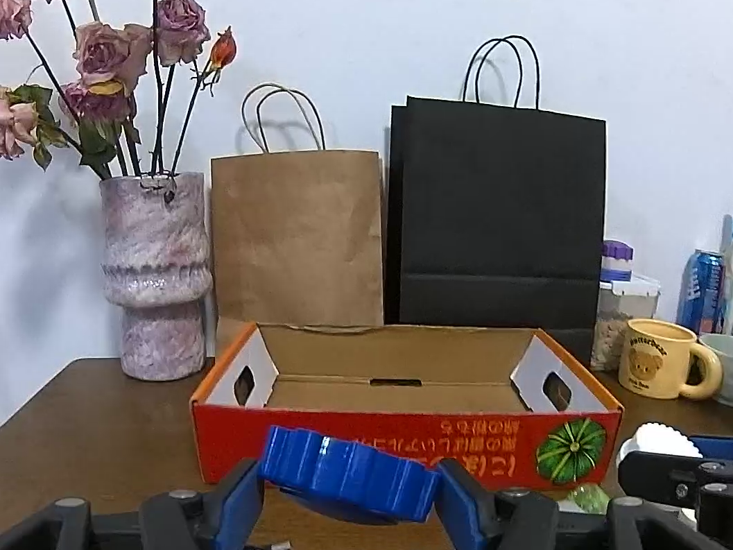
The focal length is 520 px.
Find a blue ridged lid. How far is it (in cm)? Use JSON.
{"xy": [347, 477], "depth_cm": 12.7}
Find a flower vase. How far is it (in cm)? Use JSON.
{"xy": [157, 275], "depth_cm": 54.6}
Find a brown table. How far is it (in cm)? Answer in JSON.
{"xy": [75, 435], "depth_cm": 45.5}
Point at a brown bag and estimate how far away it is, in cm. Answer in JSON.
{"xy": [299, 241], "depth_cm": 60.8}
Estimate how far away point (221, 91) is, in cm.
60.6
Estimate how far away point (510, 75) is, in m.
0.622
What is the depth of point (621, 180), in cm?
67.7
